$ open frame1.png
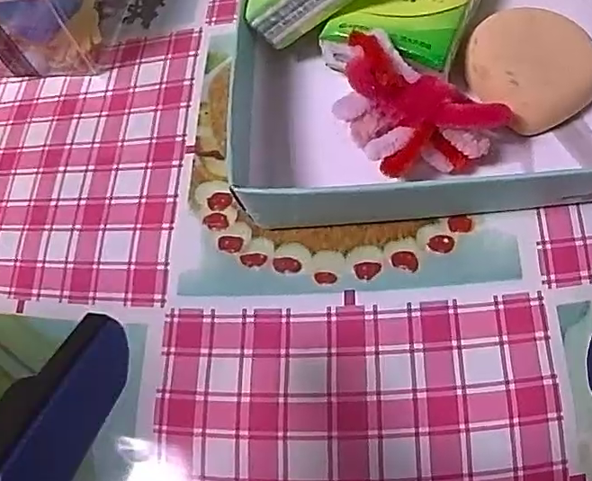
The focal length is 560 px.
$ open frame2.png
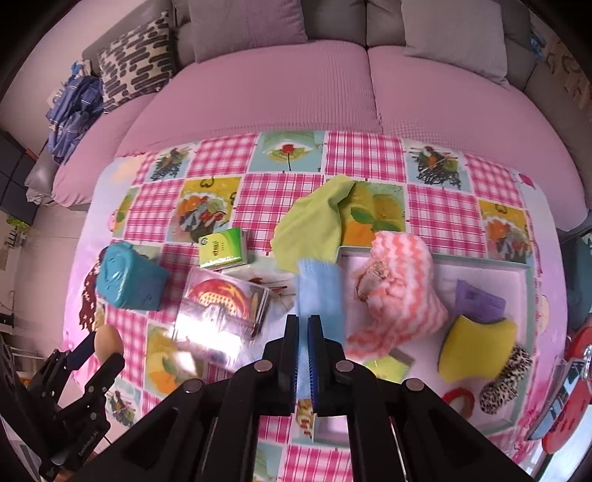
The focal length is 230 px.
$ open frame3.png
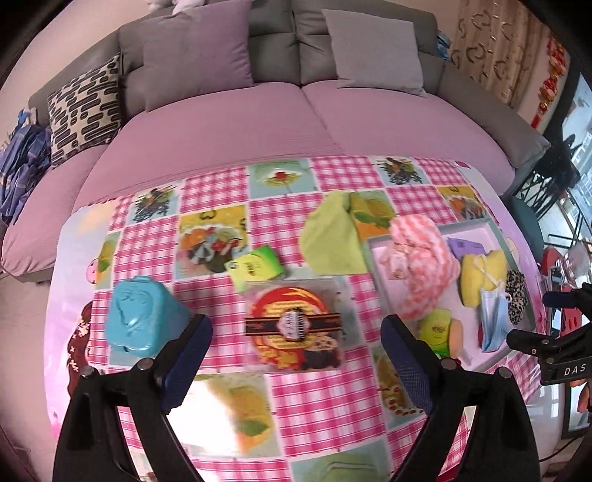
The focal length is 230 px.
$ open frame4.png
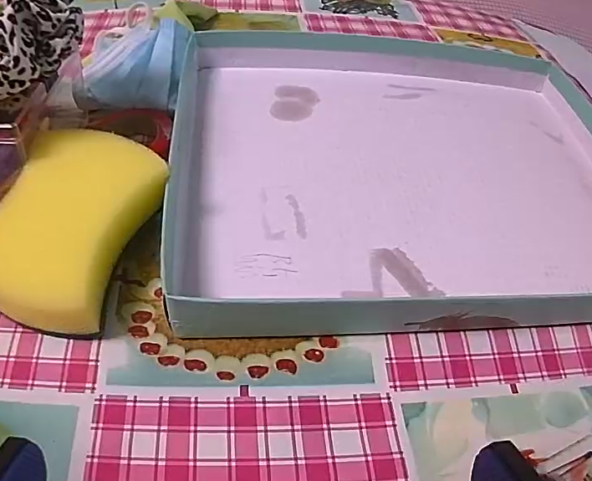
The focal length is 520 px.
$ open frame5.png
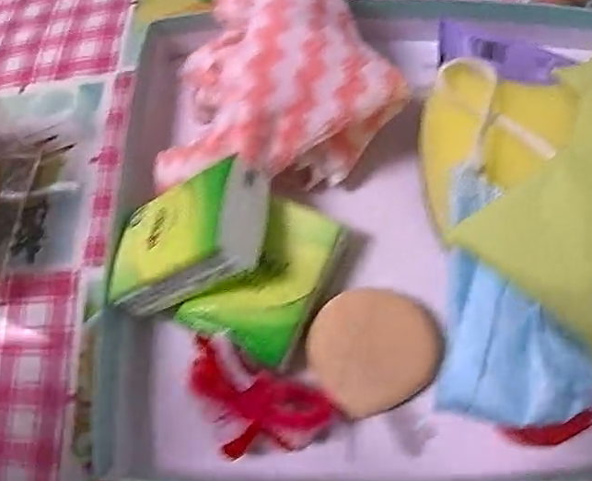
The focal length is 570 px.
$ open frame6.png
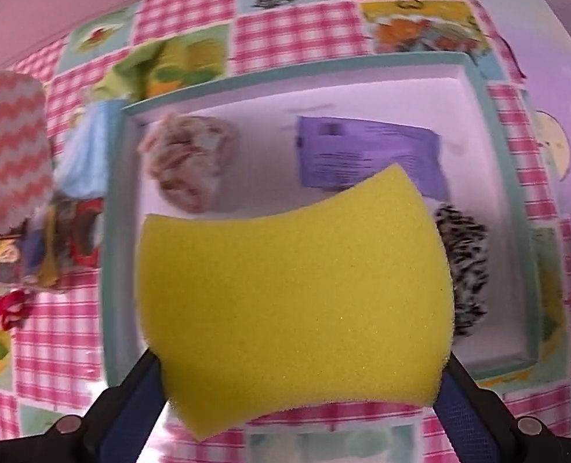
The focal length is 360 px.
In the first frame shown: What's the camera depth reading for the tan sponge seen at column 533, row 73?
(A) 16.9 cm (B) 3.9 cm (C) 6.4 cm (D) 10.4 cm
(A)
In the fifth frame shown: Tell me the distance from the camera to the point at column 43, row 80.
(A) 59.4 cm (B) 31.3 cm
(B)
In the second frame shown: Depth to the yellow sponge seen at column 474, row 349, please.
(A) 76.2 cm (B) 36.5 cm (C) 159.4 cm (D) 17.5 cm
(D)
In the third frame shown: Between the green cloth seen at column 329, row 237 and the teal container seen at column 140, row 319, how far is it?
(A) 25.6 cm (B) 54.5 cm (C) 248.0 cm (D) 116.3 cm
(A)
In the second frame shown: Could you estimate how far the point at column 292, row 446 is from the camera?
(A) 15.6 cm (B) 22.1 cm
(B)
